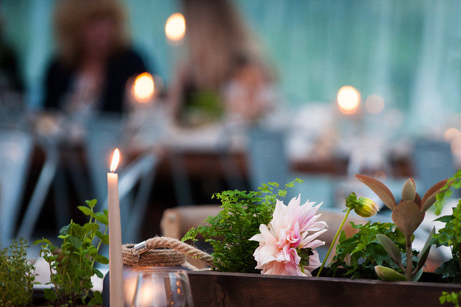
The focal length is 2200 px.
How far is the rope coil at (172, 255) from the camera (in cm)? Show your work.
Opposite edges: (122, 252), (211, 255)
Physical size ≈ 14.9 cm
Size in the image = √((211 - 122)² + (255 - 252)²) = 89 px
Distance = focal length × physical size / size in the image = 2200 × 14.9 / 89 = 368.3 cm
